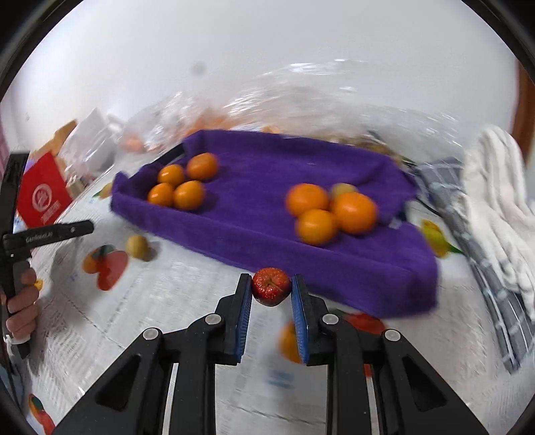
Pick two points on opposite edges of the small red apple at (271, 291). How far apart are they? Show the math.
Physical size ≈ 2.2 cm
Opposite edges: (271, 267), (271, 306)
Size in the image = 306 - 267 = 39 px
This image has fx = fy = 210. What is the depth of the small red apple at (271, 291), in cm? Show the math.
Distance from the camera = focal length * physical size / size in the image = 210 * 2.2 / 39 = 11.8 cm
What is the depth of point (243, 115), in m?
0.320
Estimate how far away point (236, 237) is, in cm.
15.5
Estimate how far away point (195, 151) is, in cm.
30.2
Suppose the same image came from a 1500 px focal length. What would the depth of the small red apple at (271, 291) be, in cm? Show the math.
Distance from the camera = focal length * physical size / size in the image = 1500 * 2.2 / 39 = 84.6 cm
